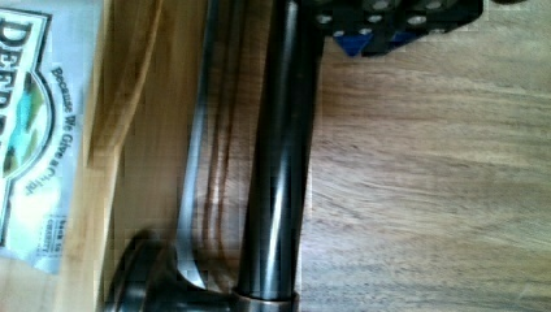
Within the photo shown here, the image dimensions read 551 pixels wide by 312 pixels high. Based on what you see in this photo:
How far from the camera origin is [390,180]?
21.4 cm

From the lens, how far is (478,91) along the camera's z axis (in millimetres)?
218

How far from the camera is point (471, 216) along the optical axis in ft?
0.698

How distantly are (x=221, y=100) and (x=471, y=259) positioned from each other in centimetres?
15.6

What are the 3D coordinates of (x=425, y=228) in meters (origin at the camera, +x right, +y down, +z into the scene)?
(0.076, 0.040, 0.212)

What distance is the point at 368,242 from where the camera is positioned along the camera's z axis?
0.211 metres

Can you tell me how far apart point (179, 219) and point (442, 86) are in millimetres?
157

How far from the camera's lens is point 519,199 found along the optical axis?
0.214 metres

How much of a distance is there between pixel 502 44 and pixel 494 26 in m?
0.011

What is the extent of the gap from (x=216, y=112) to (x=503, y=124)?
0.155 m

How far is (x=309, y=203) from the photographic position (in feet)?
0.696

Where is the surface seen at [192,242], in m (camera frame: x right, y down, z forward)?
(-0.047, 0.048, 0.211)

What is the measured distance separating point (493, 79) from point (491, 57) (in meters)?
0.012

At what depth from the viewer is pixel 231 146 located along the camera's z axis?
0.216 metres

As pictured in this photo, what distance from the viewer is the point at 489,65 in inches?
8.63

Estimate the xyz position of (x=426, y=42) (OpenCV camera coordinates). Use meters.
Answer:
(0.079, -0.060, 0.220)

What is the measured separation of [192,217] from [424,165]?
0.126 meters

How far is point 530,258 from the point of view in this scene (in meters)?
0.211
